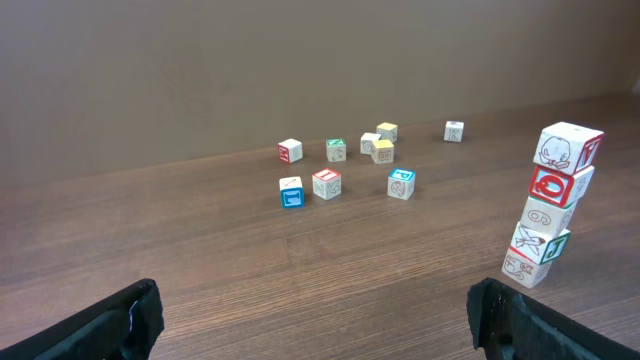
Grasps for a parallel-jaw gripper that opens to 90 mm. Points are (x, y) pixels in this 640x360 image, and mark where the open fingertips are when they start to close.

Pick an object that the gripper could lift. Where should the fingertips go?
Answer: [[274, 199], [310, 195]]

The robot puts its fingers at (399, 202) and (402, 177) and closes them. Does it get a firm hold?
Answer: Yes

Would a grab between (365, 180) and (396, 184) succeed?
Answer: No

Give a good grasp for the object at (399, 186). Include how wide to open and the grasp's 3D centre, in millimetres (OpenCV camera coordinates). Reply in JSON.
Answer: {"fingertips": [[383, 185], [420, 192]], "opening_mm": 53, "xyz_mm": [112, 11, 452]}

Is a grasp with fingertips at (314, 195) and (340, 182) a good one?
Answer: Yes

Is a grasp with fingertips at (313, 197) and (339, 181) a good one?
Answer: Yes

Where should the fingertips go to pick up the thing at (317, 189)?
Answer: [[309, 192], [345, 186]]

